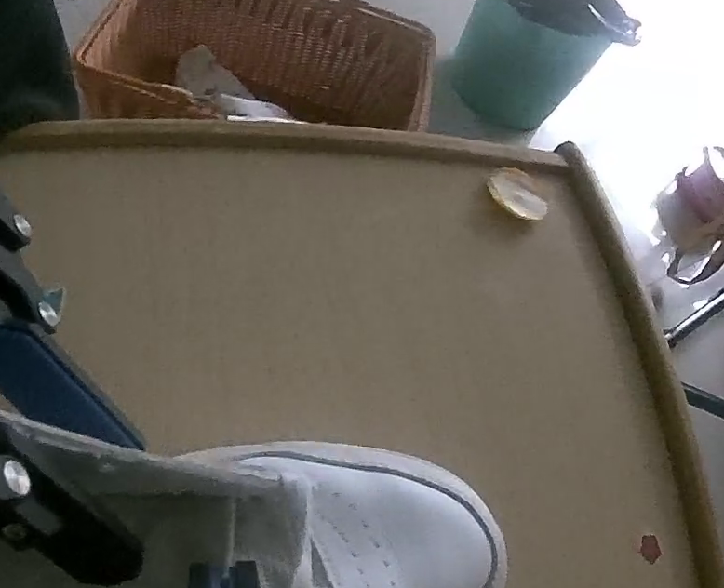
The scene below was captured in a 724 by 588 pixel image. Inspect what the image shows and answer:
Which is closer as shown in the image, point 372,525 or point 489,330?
point 372,525

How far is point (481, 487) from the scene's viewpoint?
0.809 ft

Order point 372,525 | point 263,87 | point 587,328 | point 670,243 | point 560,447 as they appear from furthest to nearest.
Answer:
point 670,243 > point 263,87 > point 587,328 > point 560,447 > point 372,525

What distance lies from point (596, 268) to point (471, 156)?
80mm

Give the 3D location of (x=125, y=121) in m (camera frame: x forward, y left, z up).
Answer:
(0.274, 0.096, 0.075)

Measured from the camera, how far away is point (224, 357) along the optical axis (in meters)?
0.236

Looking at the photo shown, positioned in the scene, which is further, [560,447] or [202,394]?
[560,447]

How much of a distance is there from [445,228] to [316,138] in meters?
0.068

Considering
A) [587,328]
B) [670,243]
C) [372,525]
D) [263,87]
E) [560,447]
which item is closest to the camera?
[372,525]

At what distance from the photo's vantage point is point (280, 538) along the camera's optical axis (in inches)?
6.10

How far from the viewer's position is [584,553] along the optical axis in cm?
24.9

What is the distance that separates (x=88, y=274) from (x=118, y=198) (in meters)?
0.037

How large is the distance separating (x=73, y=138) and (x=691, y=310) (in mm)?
1059

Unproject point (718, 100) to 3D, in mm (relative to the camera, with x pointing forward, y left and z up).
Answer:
(1597, -946, 534)

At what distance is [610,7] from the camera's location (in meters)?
0.935

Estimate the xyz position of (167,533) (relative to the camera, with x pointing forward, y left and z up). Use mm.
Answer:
(147, 44, -54)

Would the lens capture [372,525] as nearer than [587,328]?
Yes

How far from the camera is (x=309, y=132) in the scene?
30.2 centimetres

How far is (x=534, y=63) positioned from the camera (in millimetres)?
1008

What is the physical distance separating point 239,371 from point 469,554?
0.333 feet

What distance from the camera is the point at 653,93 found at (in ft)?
4.761

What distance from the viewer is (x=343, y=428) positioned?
23.9cm

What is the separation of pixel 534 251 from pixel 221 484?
0.214 meters
